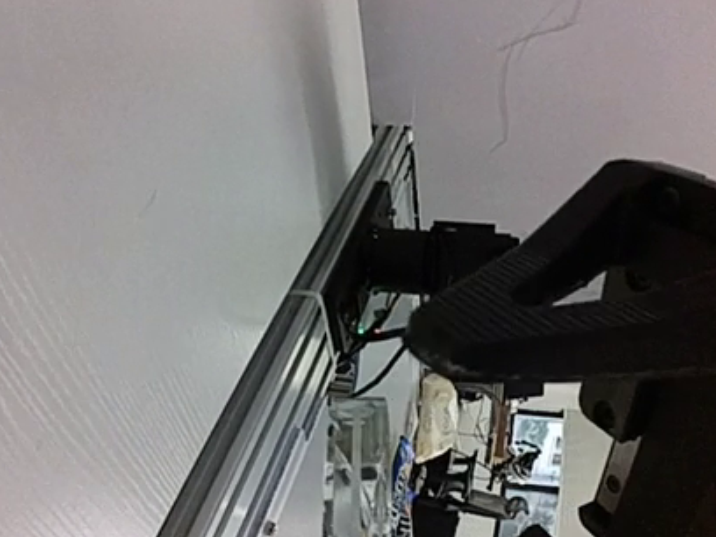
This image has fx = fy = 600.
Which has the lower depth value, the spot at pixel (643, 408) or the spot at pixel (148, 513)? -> spot at pixel (643, 408)
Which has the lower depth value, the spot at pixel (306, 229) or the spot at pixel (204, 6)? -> spot at pixel (204, 6)
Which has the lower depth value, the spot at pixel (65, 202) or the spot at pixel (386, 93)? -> spot at pixel (65, 202)
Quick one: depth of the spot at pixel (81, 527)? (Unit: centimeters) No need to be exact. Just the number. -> 23
